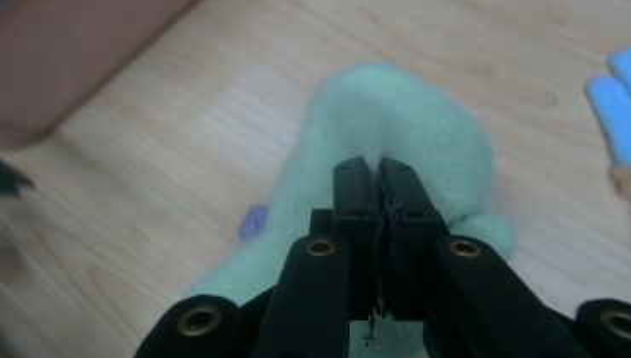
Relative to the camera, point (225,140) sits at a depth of 9 inches.
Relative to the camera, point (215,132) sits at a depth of 9 inches.
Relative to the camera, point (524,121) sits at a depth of 8 inches.
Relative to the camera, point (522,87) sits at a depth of 9 inches.
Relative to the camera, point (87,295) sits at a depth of 7 inches.
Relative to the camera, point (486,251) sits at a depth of 3 inches.
